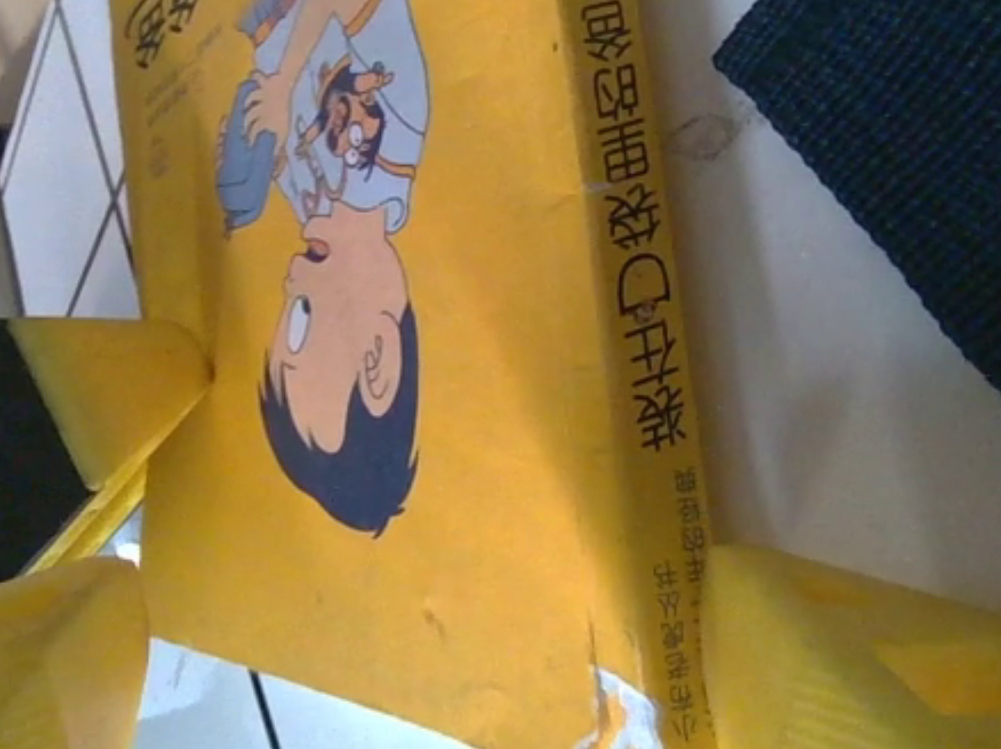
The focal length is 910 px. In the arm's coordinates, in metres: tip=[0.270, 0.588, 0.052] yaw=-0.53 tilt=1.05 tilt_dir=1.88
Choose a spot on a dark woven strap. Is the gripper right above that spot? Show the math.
Dark woven strap: pixel (949, 145)
Spot straight below the gripper: (559, 573)
Offset right in the picture ≈ 0.043 m
Offset up in the picture ≈ 0.043 m
Picture right, in the arm's axes = (cos(yaw), sin(yaw)) = (cos(-0.53), sin(-0.53)) = (0.863, -0.506)
Picture up, in the arm's axes = (-sin(yaw), cos(yaw)) = (0.506, 0.863)
Move = offset right · picture right + offset up · picture up = 0.043 · (0.863, -0.506) + 0.043 · (0.506, 0.863) = (0.059, 0.015) m
Target = tip + move = (0.270, 0.588) + (0.059, 0.015) = (0.329, 0.603) m
Length of the move = √(0.059² + 0.015²) = 0.061 m
Lined up (within 0.02 m)? 0.061 ≥ 0.02, so no
